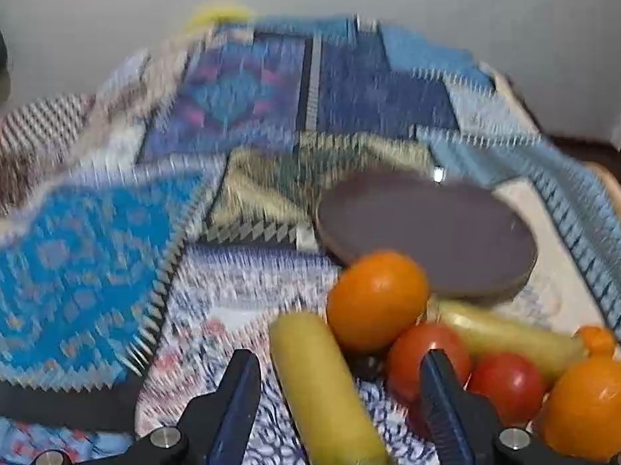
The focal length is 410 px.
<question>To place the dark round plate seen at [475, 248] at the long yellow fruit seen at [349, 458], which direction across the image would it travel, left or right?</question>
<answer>left</answer>
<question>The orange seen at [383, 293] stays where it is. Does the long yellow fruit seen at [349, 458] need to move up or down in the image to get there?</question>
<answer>up</answer>
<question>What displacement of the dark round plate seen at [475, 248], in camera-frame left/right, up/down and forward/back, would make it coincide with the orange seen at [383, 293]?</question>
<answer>left by 9.2 cm, down by 2.6 cm and back by 11.9 cm</answer>
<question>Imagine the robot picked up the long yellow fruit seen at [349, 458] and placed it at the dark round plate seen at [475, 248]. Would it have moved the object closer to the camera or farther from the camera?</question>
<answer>farther</answer>
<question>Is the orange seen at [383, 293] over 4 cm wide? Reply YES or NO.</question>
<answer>YES</answer>
